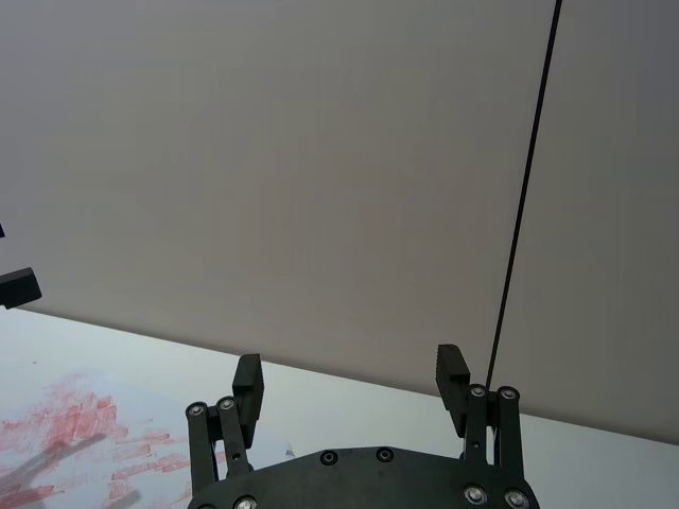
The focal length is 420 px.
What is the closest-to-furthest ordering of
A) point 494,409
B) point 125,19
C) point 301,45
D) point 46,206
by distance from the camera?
point 494,409, point 301,45, point 125,19, point 46,206

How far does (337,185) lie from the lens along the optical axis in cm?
40.0

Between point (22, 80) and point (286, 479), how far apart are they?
23.27 inches

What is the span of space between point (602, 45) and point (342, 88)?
0.20 m

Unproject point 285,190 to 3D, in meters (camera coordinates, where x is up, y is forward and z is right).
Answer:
(0.065, 0.422, -0.054)

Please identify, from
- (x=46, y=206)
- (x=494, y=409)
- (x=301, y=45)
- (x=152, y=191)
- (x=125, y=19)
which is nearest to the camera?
(x=494, y=409)

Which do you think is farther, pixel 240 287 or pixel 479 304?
pixel 240 287

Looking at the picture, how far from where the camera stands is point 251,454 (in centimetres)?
38.1

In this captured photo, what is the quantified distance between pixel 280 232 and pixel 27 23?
0.36 m

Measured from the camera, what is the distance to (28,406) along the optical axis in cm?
42.2

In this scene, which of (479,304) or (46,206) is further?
(46,206)

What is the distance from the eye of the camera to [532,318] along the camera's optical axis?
1.257ft

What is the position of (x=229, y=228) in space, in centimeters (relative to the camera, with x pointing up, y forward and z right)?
(3.0, 46.5, -12.2)

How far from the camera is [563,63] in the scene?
0.30 metres

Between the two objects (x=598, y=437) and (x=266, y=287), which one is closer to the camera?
(x=598, y=437)

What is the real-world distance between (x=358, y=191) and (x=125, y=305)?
15.05 inches

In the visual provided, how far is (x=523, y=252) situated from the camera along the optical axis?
1.192ft

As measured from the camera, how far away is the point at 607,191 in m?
0.32

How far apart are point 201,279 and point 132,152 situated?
0.17 m

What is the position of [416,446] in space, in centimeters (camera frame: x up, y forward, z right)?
(-17.9, 38.7, 7.2)

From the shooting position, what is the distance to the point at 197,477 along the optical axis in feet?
0.38

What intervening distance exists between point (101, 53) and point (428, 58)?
0.34 metres

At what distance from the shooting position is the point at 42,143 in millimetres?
515
